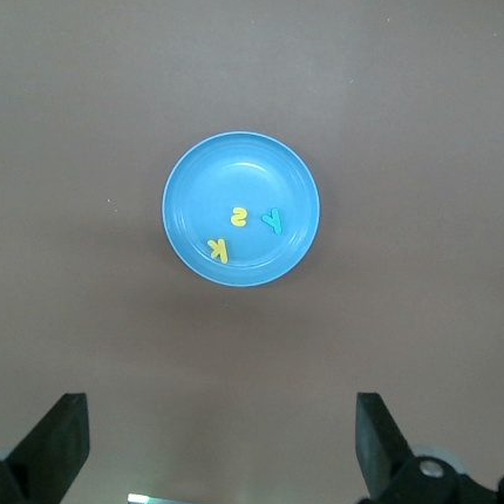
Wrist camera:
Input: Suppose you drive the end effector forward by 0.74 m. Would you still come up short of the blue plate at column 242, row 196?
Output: no
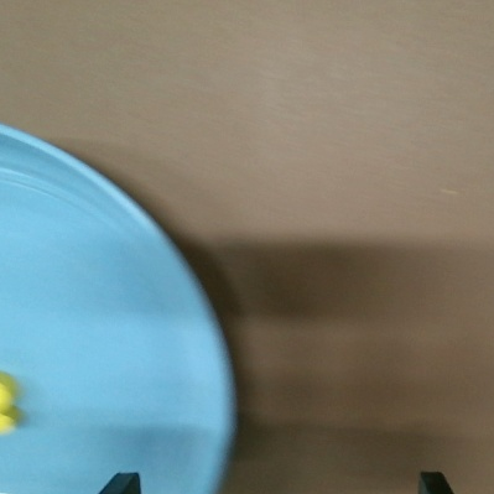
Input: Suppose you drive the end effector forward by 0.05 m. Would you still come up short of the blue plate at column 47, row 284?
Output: no
